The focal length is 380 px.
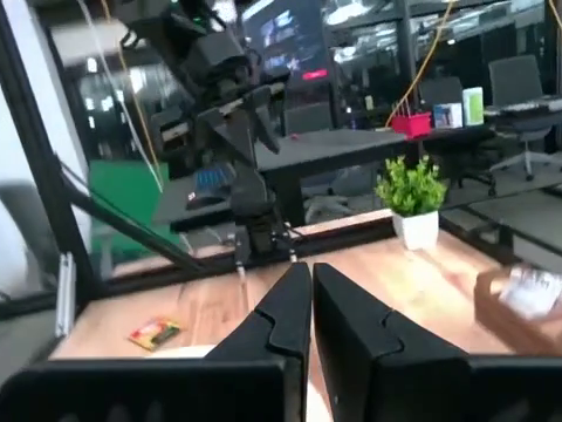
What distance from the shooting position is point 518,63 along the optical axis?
3800 millimetres

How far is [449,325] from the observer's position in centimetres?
48.3

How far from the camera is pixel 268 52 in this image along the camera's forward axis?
4.675 feet

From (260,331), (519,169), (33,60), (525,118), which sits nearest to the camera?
(260,331)

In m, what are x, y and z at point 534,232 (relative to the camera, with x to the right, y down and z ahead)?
(1.783, 0.152, 2.651)

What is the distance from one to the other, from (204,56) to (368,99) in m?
3.835

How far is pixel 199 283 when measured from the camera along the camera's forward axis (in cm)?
74.0

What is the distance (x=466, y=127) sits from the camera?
2.411m

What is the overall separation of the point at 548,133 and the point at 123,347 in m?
4.601

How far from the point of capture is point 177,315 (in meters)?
0.633

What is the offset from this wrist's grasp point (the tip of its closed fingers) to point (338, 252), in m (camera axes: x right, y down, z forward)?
(0.106, 0.064, 0.652)

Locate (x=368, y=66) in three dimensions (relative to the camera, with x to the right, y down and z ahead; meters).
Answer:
(0.895, -1.483, 3.885)

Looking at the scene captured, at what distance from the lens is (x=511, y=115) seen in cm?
248.6

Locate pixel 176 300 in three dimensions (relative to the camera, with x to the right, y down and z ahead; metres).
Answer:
(-0.190, 0.162, 0.686)

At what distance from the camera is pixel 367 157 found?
112.8 centimetres

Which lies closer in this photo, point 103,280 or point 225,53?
point 225,53

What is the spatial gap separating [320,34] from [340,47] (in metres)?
2.966

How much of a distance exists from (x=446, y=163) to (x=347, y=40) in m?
1.592

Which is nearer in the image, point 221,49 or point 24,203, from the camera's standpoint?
point 221,49

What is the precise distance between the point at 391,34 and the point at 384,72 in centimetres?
36.3

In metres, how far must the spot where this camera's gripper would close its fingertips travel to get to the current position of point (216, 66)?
0.359

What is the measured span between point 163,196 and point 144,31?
0.942 m

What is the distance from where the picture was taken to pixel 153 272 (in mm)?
779

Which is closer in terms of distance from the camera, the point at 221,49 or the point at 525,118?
the point at 221,49

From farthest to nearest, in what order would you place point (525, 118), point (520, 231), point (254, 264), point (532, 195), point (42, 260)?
point (532, 195) → point (520, 231) → point (525, 118) → point (42, 260) → point (254, 264)

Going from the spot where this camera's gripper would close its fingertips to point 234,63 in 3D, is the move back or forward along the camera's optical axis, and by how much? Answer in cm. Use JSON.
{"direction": "forward", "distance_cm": 31.5}

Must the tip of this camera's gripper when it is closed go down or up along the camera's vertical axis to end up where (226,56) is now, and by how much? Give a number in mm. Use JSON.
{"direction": "up", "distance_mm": 185}
